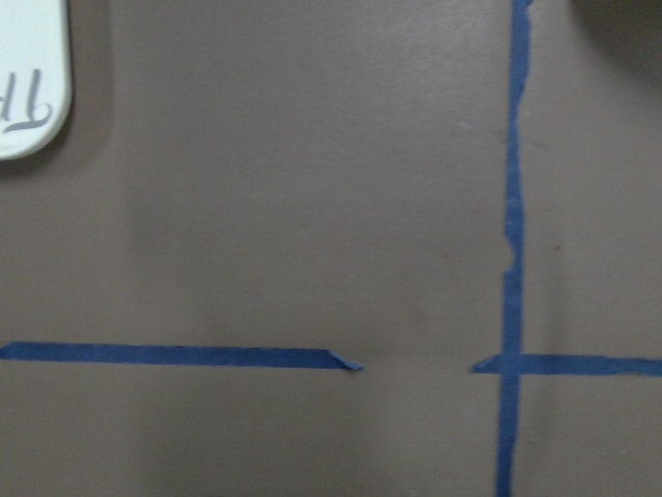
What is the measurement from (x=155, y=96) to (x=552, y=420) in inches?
10.22

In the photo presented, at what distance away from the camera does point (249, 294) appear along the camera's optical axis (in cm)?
24.7

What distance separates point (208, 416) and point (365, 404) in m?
0.081

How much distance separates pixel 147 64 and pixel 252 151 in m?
0.072

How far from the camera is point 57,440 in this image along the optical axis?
0.807 ft

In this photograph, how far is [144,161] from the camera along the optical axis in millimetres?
250

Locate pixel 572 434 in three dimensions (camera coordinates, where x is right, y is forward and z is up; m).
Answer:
(0.118, 0.235, -0.092)

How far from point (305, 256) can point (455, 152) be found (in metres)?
0.093

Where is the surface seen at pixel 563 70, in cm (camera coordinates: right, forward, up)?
(11.6, 24.1, 8.9)

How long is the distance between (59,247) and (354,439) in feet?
0.596

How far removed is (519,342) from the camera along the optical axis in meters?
0.240

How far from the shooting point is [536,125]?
241mm

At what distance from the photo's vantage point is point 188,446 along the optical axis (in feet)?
0.801

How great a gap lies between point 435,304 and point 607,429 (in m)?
0.105

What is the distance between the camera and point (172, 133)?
24.9 cm

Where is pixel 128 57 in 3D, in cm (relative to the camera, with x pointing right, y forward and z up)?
(-10.7, 25.0, 9.9)

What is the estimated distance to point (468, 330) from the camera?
0.241m

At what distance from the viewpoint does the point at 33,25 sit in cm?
24.8
